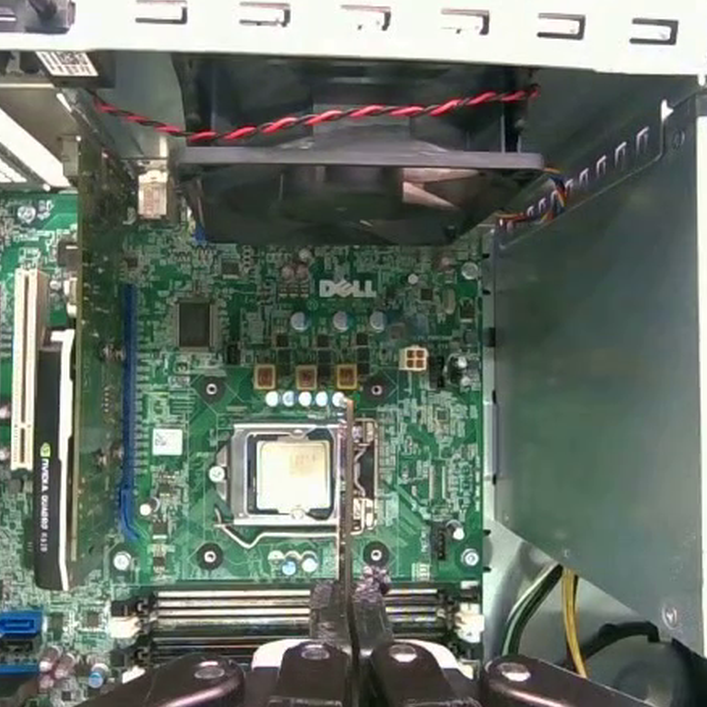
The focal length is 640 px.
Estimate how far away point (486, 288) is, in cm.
30.7
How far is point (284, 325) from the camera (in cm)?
29.3
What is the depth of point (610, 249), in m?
0.20
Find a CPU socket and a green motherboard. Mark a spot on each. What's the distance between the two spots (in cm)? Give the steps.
CPU socket: at (284, 465), depth ≈ 28.5 cm
Green motherboard: at (213, 368), depth ≈ 29.1 cm
Difference in the image plane ≈ 5.4 cm
Depth difference = 29.1 - 28.5 = 0.6 cm
Total distance = √(difference in the image plane² + depth difference²) = √(5.4² + 0.6²) = 5.4 cm
